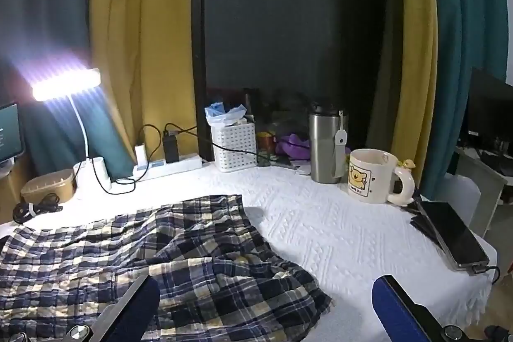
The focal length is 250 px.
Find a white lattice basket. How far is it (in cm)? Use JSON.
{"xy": [234, 137], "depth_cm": 58.9}
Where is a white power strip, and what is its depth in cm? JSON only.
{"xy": [159, 169], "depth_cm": 61.5}
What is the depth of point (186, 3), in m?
0.430
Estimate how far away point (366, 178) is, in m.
0.444
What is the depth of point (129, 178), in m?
0.620
